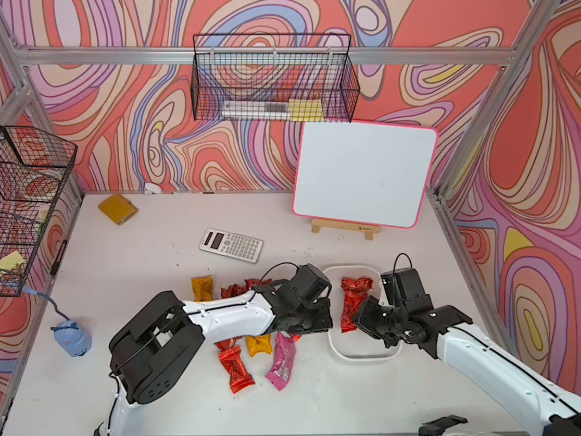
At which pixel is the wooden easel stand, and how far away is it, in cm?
(370, 232), 107.6 cm
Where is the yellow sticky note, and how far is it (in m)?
(14, 260), 0.727 m
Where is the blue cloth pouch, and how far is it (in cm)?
(74, 339), 84.2 cm
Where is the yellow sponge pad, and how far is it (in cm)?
(116, 207), 118.1 cm
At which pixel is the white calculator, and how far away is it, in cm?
(225, 244), 108.2 cm
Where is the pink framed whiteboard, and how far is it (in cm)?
(369, 173), 104.2 cm
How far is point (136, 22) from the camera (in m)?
0.876
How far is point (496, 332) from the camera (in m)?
0.951
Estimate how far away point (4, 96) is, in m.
0.900
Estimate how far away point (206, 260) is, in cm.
106.3
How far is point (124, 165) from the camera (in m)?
1.186
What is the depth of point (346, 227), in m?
1.073
